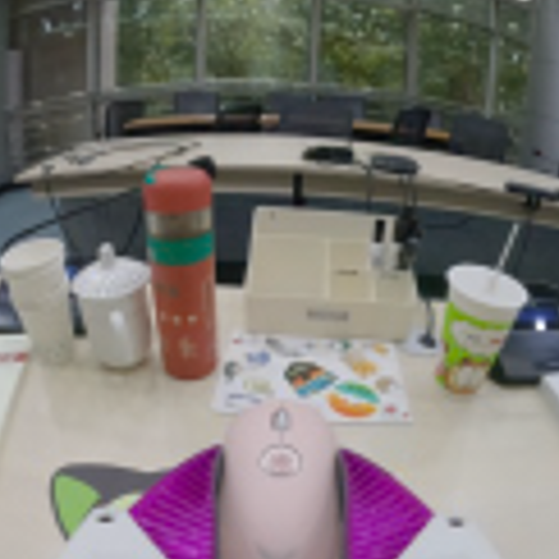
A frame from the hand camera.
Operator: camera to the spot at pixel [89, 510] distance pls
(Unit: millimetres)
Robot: around 267mm
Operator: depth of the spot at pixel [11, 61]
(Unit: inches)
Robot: around 145.5in
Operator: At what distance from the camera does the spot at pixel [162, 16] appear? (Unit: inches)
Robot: around 155.7in
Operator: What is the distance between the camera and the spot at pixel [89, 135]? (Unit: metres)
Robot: around 4.435m
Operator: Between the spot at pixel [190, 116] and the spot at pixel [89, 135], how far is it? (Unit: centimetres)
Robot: around 181.1cm
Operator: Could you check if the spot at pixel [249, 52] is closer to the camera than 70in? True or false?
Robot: false
